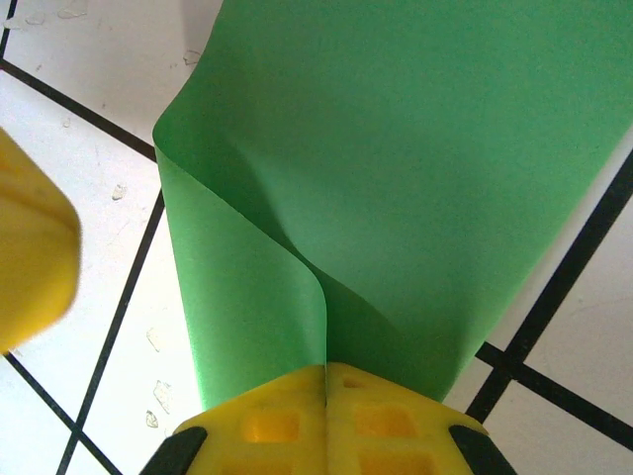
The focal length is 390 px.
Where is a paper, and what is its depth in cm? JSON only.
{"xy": [396, 148], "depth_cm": 8.7}
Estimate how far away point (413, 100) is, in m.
0.085
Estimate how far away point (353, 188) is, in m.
0.091
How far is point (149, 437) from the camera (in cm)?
12.2
